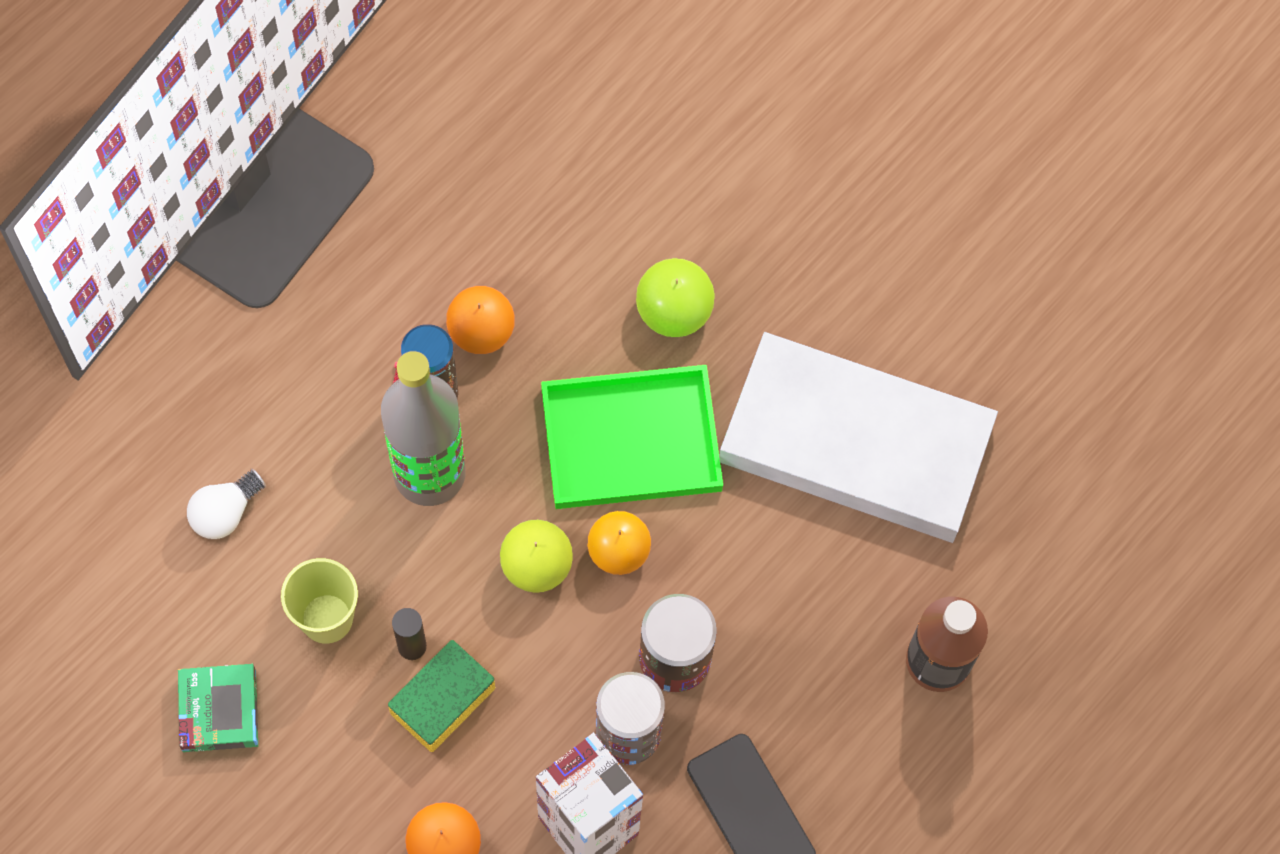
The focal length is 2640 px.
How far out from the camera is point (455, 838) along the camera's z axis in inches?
100.94

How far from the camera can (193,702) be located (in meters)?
2.645

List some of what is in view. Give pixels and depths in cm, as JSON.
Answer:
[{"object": "cup", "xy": [320, 599], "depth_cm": 270.9}, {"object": "bottle", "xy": [946, 644], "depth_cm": 257.5}]

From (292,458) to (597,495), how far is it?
1.061 ft

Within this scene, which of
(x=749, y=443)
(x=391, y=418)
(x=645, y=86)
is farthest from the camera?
(x=645, y=86)

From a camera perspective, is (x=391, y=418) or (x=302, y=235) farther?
(x=302, y=235)

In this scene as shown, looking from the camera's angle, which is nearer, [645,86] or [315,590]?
[315,590]

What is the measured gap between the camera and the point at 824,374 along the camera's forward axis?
276.9cm

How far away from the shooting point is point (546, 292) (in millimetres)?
2837

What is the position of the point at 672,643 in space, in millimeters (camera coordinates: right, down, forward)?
(32, 213, 2591)

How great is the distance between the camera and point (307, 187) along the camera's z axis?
9.392ft

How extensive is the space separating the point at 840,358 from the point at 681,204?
0.258m

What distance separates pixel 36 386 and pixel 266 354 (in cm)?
24.3

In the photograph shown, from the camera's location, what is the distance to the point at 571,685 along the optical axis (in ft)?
8.817

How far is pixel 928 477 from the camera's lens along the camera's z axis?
2732mm

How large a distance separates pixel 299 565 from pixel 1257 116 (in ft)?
3.844

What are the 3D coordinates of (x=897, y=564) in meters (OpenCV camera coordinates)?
(0.267, 0.143, 2.740)

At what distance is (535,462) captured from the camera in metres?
2.770
